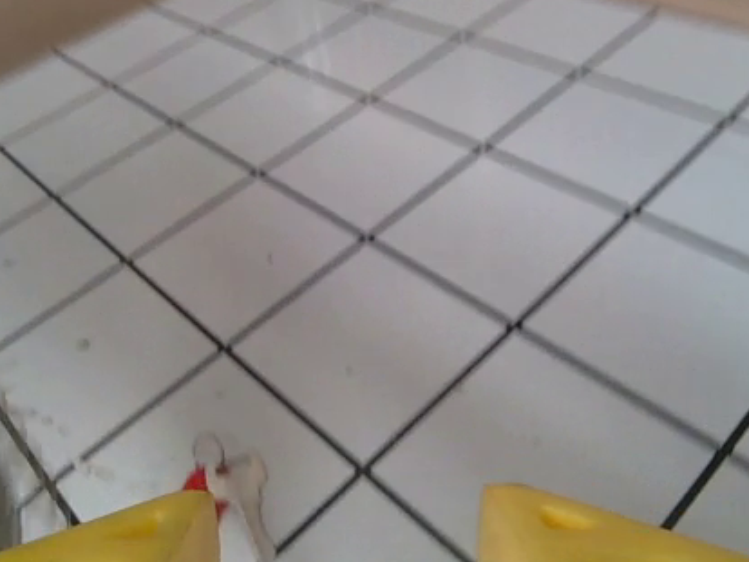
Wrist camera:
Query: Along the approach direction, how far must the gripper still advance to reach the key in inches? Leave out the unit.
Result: 6.5
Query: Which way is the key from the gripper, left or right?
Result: left
